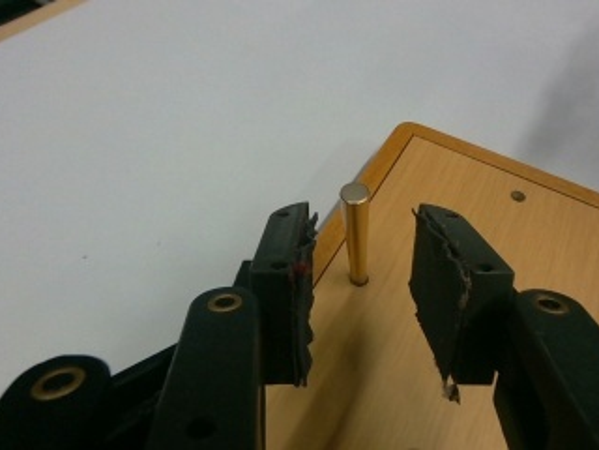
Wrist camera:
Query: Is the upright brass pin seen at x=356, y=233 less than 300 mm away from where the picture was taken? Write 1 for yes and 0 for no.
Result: 1
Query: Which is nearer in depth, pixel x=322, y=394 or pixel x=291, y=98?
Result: pixel x=322, y=394
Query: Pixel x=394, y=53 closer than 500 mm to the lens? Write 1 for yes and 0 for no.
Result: 1
